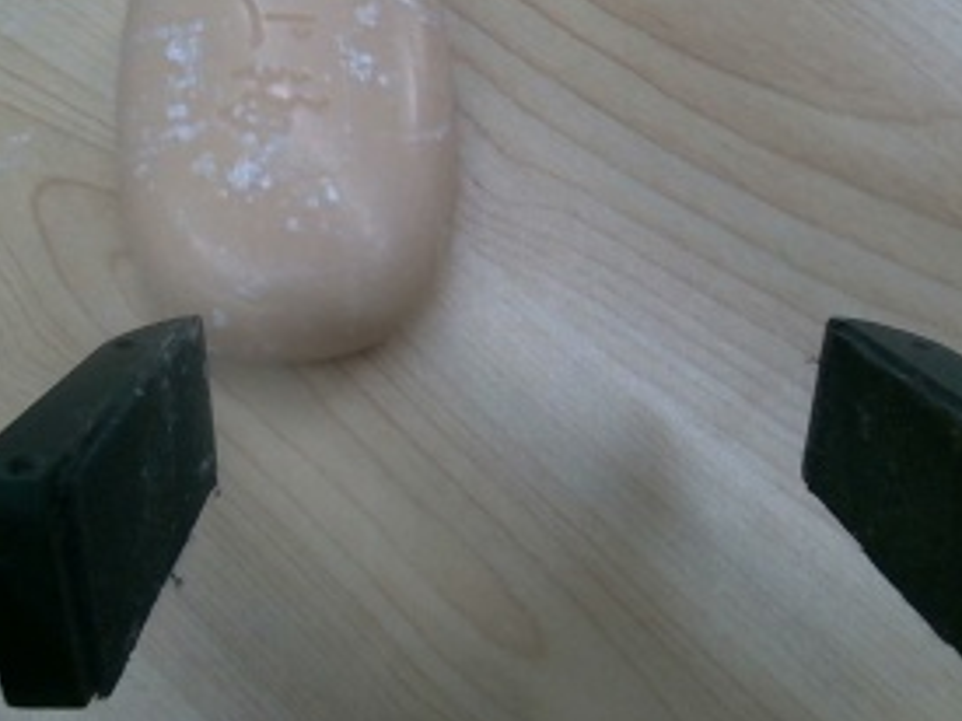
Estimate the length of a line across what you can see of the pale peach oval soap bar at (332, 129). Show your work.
True span ≈ 5.3 cm
Endpoints: (124, 129), (449, 129)
Span in pixels = 449 − 124 = 325 px
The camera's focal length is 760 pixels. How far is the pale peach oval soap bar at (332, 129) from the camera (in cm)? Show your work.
Depth = focal length × true span / span in pixels = 760 × 5.3 / 325 = 12.4 cm
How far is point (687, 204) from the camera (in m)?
0.145
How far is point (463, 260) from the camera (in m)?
0.143
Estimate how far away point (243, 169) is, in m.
0.118
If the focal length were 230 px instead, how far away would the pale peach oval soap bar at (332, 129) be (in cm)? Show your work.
Depth = focal length × true span / span in pixels = 230 × 5.3 / 325 = 3.8 cm
